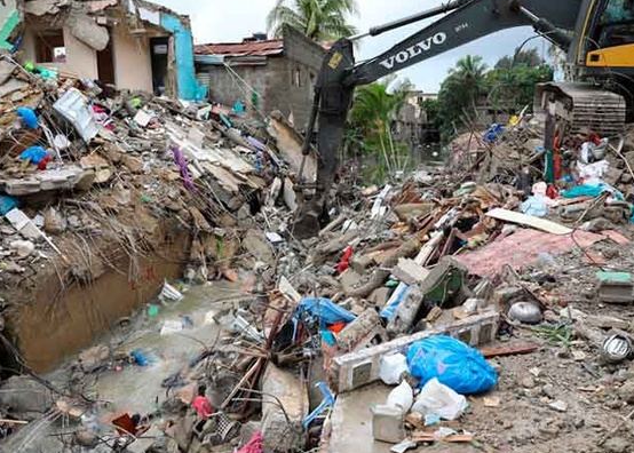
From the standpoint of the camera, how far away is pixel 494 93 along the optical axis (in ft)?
62.3

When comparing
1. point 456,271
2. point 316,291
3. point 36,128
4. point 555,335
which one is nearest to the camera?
point 555,335

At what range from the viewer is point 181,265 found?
9.18 m

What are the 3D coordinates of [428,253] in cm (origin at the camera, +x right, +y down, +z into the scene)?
(126, 30, 640)

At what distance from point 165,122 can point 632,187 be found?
27.9ft

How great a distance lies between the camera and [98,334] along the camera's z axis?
725 centimetres

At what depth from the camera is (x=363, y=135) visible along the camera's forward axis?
2058 centimetres

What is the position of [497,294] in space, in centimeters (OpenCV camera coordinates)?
(144, 54, 452)

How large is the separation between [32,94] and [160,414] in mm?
5688

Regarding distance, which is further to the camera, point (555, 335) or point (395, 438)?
point (555, 335)

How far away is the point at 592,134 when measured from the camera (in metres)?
7.32

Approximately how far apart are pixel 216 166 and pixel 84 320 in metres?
4.61

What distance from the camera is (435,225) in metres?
7.17

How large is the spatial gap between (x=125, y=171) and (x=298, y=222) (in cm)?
300

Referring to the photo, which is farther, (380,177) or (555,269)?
(380,177)

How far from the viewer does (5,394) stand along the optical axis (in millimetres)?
5486

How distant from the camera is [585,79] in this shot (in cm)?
822

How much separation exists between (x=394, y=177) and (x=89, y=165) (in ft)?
22.6

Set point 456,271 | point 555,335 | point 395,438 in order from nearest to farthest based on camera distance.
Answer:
point 395,438, point 555,335, point 456,271

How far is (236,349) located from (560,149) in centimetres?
522

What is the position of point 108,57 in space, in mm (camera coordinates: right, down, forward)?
(-5237, -4231, 14334)

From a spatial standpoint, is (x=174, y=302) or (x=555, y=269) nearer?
(x=555, y=269)

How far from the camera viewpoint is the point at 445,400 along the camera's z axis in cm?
308
